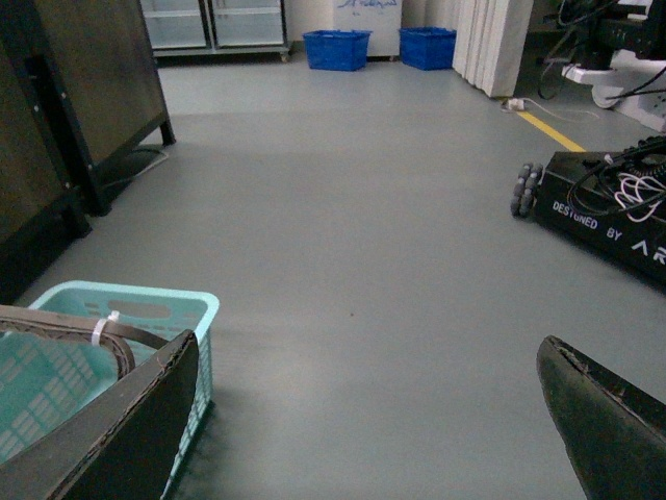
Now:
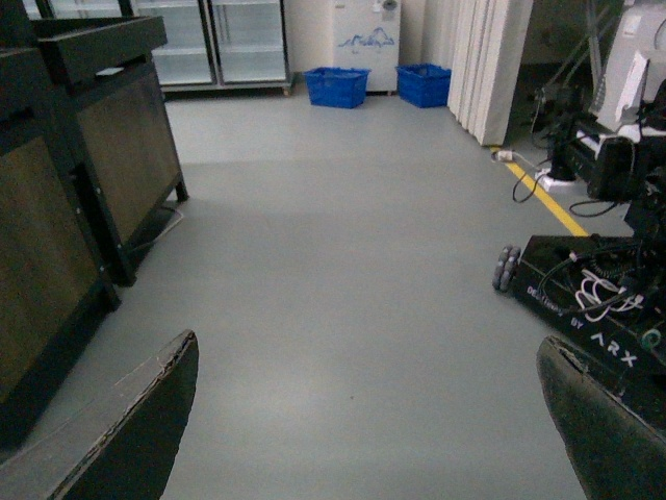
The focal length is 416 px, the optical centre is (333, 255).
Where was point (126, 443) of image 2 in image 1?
on the gripper
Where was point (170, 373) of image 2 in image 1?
on the gripper
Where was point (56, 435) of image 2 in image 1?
on the gripper
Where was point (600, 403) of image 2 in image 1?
on the gripper
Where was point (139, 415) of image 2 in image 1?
on the gripper
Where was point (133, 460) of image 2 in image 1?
on the gripper
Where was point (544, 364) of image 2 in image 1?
on the gripper
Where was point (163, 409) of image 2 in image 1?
on the gripper
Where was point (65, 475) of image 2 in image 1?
on the gripper
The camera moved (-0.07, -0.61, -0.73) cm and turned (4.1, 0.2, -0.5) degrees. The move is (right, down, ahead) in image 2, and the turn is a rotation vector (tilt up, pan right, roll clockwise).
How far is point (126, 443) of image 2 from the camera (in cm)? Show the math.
Match in image 1: it moves with the camera, so can't triangulate
Depth by eye ≈ 7.0 cm
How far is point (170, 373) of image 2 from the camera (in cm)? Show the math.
Match in image 1: it moves with the camera, so can't triangulate
Depth by eye ≈ 8.2 cm
